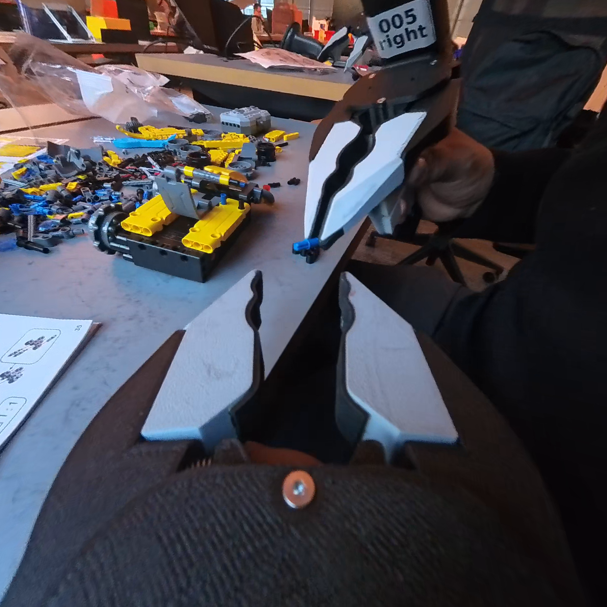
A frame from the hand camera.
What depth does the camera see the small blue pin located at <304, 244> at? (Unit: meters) 0.150
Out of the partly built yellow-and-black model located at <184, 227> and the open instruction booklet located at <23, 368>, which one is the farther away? partly built yellow-and-black model
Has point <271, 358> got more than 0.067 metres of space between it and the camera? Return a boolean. true
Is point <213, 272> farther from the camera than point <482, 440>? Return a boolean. true
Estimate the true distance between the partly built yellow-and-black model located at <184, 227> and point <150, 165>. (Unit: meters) 0.229
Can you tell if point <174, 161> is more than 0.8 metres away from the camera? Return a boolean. false
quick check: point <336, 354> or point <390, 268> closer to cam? point <336, 354>
